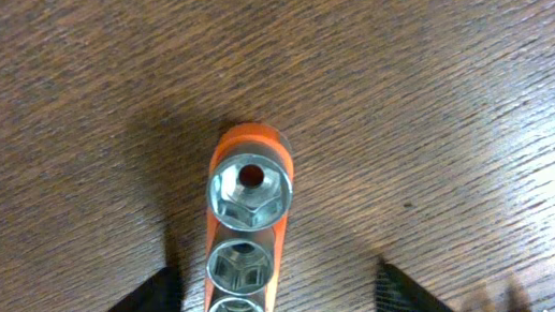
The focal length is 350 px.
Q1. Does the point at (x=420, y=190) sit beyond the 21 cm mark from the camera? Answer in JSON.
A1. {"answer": false}

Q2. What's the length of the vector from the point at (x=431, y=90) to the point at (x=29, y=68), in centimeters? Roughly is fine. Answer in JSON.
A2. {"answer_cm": 9}

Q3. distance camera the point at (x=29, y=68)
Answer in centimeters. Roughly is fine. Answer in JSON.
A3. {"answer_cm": 8}

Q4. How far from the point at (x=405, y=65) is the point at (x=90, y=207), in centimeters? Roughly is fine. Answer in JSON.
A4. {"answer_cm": 9}

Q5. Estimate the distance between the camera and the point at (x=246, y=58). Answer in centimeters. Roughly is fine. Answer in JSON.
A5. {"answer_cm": 8}

